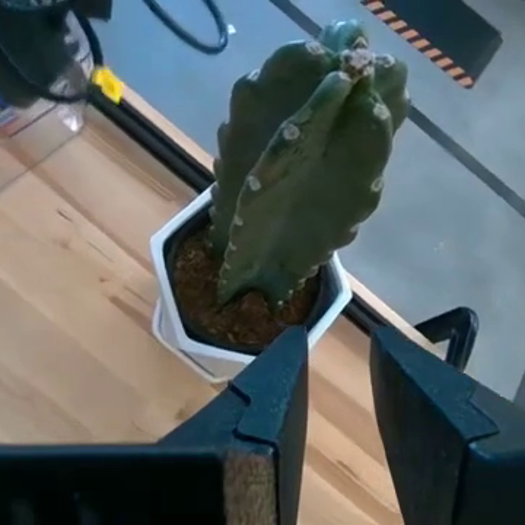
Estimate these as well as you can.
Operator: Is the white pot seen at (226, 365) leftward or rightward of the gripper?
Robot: Left.
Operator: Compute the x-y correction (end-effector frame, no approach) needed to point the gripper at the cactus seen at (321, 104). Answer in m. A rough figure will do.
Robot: 0.00 meters left; 0.05 meters up.
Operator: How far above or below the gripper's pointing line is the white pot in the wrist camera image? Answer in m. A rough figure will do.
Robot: 0.12 meters down.
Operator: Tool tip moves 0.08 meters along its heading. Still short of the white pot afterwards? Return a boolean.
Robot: True
